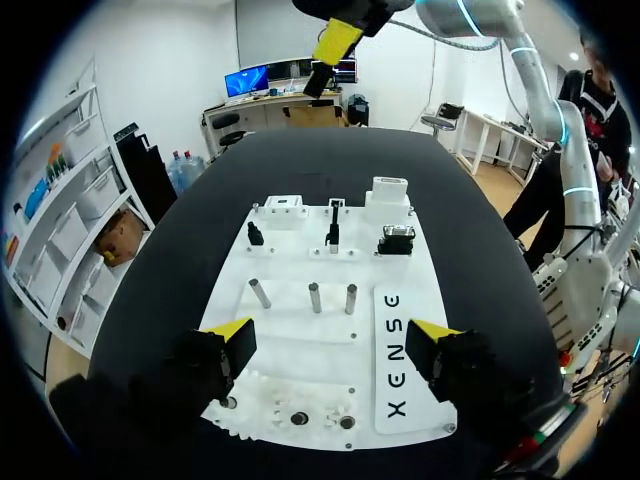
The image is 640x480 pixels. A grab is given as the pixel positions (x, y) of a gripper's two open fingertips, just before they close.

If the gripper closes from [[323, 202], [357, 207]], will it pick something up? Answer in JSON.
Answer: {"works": false, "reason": "slips"}

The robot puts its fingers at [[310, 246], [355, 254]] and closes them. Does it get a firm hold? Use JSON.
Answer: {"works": true}

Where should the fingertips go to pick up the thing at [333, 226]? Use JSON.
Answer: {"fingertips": [[323, 225], [346, 227]]}

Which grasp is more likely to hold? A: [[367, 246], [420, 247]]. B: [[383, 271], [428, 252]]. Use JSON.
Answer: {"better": "A", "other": "slips"}

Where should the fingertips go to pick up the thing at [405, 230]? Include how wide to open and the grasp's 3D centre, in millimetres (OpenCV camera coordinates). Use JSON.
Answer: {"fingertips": [[363, 238], [427, 260]], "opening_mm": 79, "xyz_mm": [74, 5, 232]}

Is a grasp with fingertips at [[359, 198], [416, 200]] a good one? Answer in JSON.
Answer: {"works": true}

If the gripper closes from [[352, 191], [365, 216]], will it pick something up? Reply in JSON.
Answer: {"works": false, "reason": "misses"}

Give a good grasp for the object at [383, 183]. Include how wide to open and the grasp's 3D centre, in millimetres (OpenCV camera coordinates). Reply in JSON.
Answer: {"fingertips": [[357, 197], [417, 201]], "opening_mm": 84, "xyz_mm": [80, -61, 275]}

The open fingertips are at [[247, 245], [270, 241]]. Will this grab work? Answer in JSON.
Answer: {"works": true}

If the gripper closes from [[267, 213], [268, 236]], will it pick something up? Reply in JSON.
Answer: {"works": false, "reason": "finger_hits_object"}

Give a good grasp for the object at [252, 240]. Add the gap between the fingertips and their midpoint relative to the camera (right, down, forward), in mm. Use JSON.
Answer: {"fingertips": [[243, 249], [273, 238]], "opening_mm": 39, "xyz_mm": [-85, -1, 242]}

